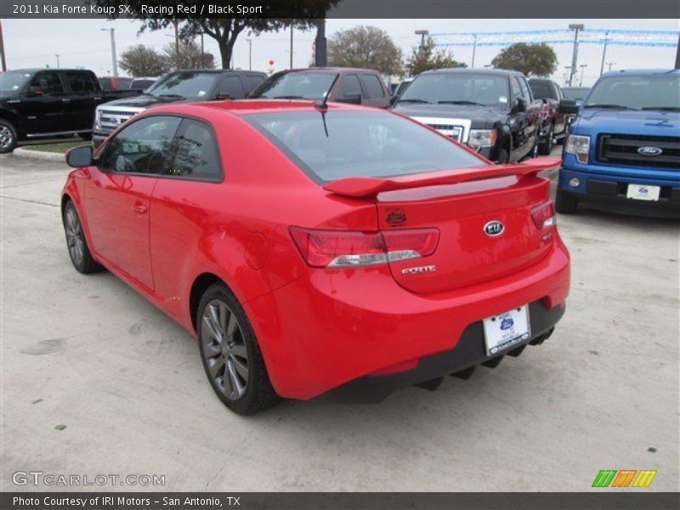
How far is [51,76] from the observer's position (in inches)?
539

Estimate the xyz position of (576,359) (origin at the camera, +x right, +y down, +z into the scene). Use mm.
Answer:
(1452, 644, 3502)

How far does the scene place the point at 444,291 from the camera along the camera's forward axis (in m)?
2.45

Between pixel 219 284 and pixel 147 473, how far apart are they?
91 centimetres

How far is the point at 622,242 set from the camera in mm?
6102

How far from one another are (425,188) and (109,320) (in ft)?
8.85

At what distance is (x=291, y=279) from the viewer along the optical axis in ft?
7.75

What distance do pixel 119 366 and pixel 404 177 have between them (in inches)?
80.8

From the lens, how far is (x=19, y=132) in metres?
13.4

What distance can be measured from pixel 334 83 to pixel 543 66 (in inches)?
2447

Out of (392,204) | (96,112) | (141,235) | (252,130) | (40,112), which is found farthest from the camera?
(40,112)

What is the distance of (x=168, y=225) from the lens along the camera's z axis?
326 centimetres

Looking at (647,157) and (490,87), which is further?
(490,87)

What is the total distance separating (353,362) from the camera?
2293 millimetres

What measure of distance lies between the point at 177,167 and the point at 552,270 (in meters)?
2.17

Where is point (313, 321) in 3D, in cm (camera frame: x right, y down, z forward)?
(-11, 27, 232)

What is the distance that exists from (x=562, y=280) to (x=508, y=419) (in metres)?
0.76

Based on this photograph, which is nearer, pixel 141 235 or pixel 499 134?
pixel 141 235

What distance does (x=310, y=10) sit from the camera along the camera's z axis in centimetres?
1986

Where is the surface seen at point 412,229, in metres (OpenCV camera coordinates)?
(0.30, -0.10, 2.36)

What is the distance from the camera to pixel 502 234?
2.63 metres

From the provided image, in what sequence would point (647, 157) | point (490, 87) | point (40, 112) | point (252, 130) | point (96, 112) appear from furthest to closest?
point (40, 112) > point (96, 112) > point (490, 87) > point (647, 157) > point (252, 130)

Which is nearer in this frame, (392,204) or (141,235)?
(392,204)
